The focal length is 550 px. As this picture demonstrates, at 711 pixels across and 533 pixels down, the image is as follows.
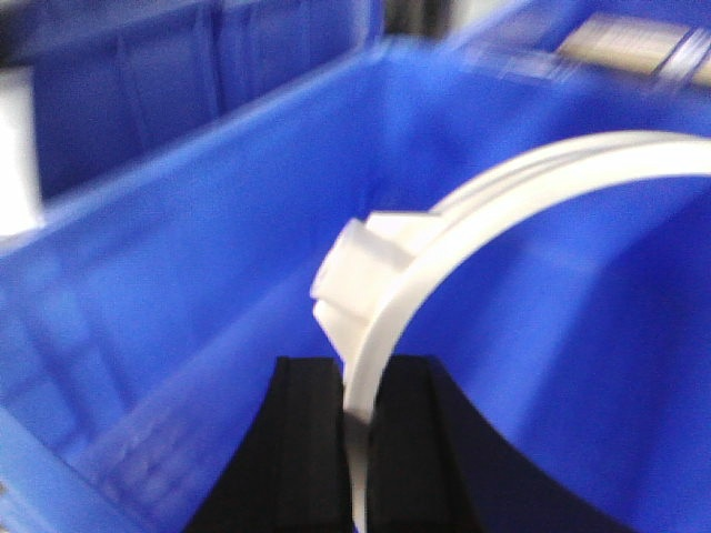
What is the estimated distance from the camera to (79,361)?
311 mm

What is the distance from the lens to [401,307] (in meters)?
0.110

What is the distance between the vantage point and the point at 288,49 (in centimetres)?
63.2

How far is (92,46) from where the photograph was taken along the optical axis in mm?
487

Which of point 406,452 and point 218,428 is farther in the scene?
point 218,428

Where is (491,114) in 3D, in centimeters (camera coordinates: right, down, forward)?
(11.6, -11.4, 47.5)

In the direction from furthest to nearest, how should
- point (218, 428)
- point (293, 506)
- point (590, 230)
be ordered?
1. point (590, 230)
2. point (218, 428)
3. point (293, 506)

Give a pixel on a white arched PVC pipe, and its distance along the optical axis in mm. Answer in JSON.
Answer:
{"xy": [444, 245], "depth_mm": 108}

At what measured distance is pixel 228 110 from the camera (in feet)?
2.030

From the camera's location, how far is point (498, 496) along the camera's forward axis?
69 millimetres

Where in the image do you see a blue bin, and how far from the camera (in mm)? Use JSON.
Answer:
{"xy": [167, 254], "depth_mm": 336}

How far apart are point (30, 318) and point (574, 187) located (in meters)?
0.264

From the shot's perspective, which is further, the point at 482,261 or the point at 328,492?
the point at 482,261

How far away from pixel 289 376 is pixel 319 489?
2.7cm

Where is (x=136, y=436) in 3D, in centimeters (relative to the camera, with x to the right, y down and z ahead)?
(-14.0, 12.0, 35.3)

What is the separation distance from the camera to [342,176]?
492 mm

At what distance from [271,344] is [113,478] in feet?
0.426

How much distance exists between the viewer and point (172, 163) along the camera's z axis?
12.61 inches

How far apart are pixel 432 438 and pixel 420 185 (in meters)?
0.471
